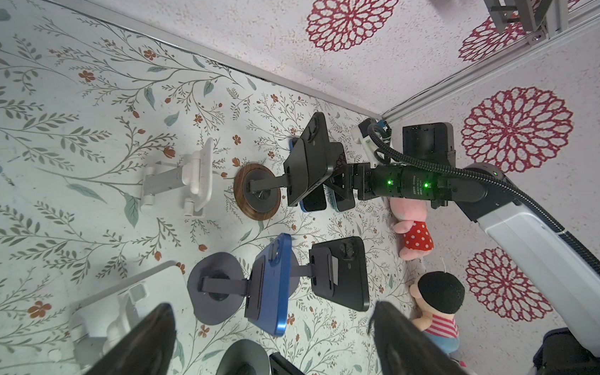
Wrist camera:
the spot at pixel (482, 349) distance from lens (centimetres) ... 72.6
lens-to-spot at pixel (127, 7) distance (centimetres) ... 33.0
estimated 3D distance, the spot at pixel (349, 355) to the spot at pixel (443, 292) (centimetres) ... 30.3
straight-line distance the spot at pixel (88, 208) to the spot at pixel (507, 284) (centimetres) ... 92.1
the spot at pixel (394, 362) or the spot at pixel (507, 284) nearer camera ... spot at pixel (394, 362)
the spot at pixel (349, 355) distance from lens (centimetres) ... 46.3
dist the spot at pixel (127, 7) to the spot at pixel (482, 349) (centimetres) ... 109.4
